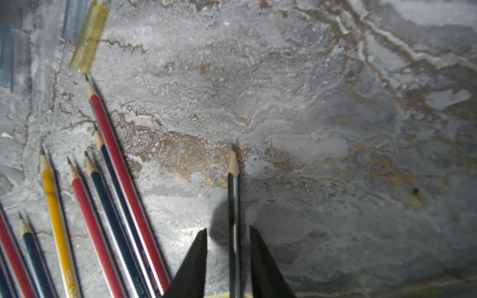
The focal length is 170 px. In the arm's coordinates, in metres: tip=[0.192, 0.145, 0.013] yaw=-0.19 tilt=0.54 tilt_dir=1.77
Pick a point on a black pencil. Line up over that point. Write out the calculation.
Black pencil: pixel (234, 206)
Where the gripper would land: (234, 234)
Offset right in the image ≈ 0.001 m
Offset up in the image ≈ 0.016 m
Image right, in the arm's axes = (cos(yaw), sin(yaw)) = (cos(-0.19), sin(-0.19)) = (0.982, -0.189)
Image up, in the arm's axes = (-sin(yaw), cos(yaw)) = (0.189, 0.982)
Move = offset right * image right + offset up * image up = 0.001 * (0.982, -0.189) + 0.016 * (0.189, 0.982) = (0.004, 0.016) m
Target = tip + move = (0.192, 0.145) + (0.004, 0.016) = (0.196, 0.161) m
Length of the move = sqrt(0.004^2 + 0.016^2) = 0.016 m
Already lined up (within 0.02 m)? 0.016 < 0.02, so yes
